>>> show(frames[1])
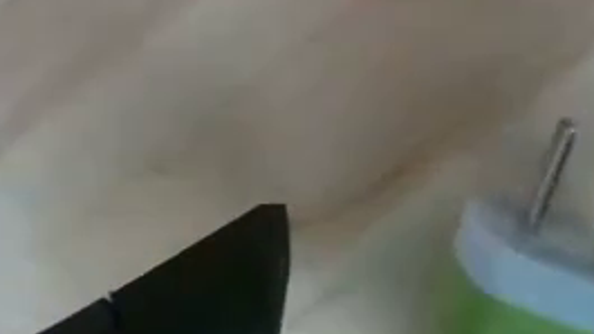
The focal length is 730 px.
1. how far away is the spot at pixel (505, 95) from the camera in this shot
115 millimeters.
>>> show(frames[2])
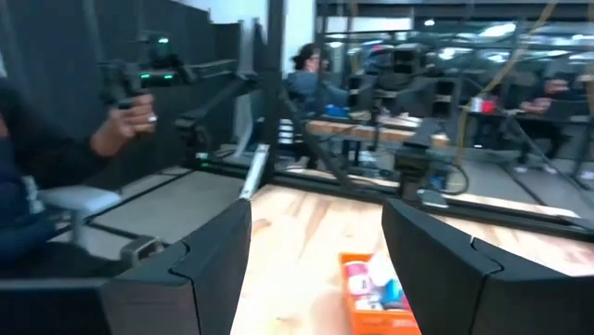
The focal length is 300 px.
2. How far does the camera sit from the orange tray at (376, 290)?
378 millimeters.
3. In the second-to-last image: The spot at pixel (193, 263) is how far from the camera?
89 millimeters.
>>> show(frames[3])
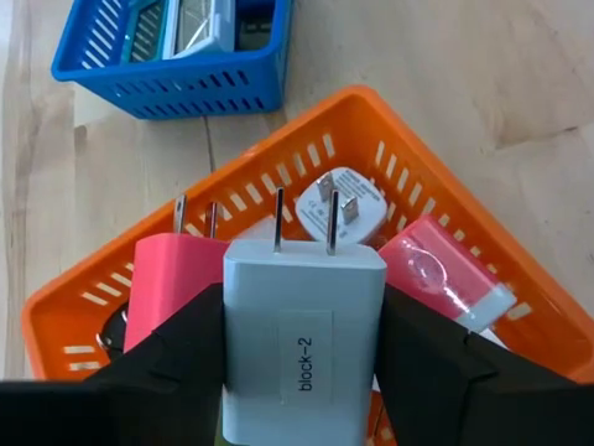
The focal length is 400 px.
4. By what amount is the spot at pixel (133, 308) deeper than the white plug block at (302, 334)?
30 millimeters.
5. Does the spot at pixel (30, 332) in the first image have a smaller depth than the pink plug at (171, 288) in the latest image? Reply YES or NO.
NO.
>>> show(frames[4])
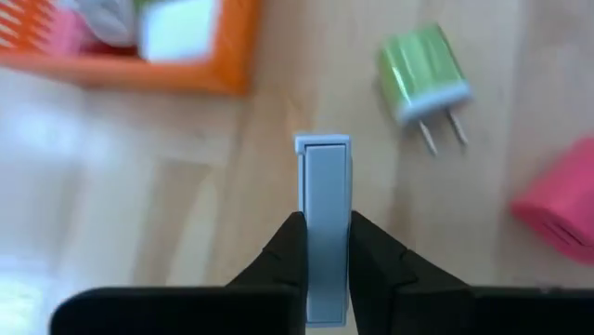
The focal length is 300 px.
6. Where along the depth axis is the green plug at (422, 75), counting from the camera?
115 millimeters.
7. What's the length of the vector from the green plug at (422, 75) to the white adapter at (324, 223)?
70 millimeters.
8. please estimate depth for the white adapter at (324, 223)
89 millimeters.
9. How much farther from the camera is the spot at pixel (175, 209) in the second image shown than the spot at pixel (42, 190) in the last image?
2178 millimeters.
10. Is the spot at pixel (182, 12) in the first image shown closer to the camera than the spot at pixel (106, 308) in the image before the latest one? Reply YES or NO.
YES.
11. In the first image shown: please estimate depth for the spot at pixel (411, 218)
122 millimeters.
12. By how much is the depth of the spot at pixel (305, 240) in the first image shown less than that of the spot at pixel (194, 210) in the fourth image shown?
36 millimeters.
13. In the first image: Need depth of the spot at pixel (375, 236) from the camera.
123 millimeters.
